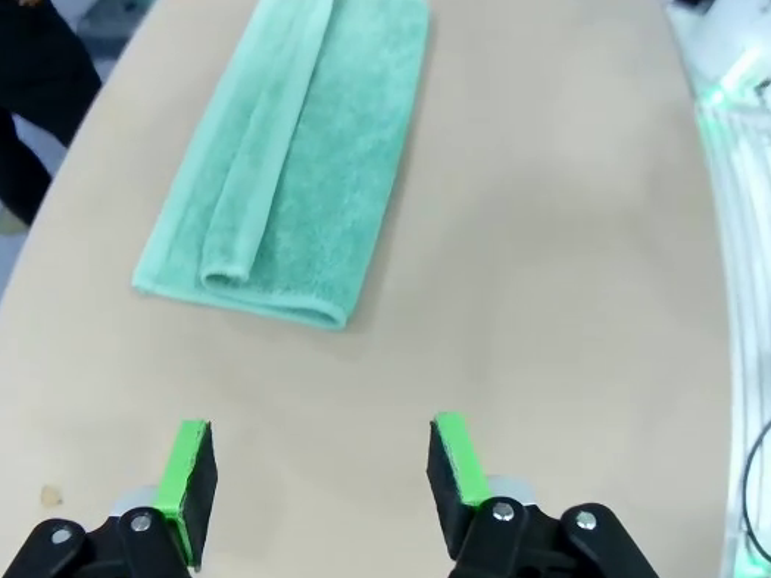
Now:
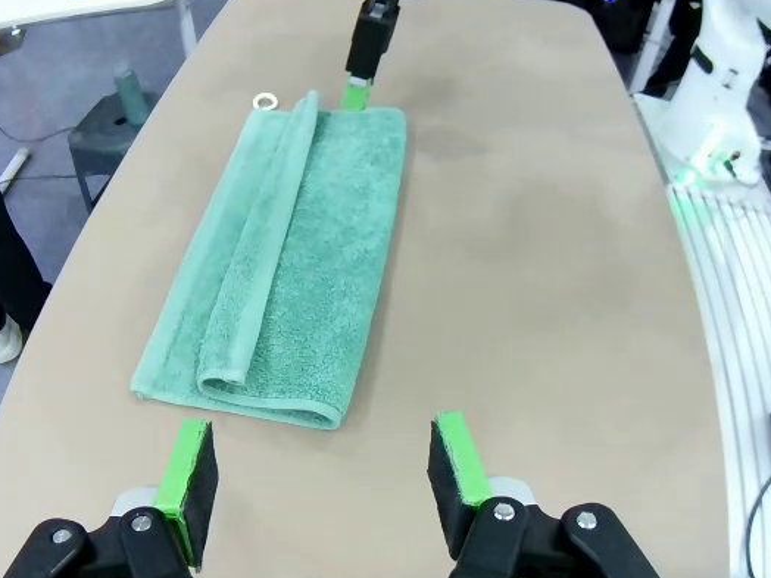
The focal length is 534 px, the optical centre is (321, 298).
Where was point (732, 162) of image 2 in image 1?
[762, 88]
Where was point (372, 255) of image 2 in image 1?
[387, 146]
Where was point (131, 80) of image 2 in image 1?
out of view
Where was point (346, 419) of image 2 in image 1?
[352, 319]
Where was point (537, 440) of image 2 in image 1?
[548, 352]
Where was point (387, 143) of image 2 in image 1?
[407, 29]
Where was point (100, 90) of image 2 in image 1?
out of view
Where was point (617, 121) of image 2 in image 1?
[649, 30]
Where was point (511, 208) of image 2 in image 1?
[534, 107]
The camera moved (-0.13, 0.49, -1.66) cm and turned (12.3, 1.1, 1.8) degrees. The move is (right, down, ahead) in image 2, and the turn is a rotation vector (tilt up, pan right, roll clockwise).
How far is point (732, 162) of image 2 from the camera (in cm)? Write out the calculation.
Same point in image 1: (762, 88)
Lens distortion: too large to triangulate
Depth by eye: about 65.9 cm
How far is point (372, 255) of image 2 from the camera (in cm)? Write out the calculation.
Same point in image 1: (387, 146)
Lens distortion: small
With the camera's turn undone = (387, 146) rotated by (-12.3, -1.1, -1.8) degrees = (371, 263)
Shift in y = 263 - 255 = 8 px, too small to triangulate
Depth by eye: about 44.8 cm
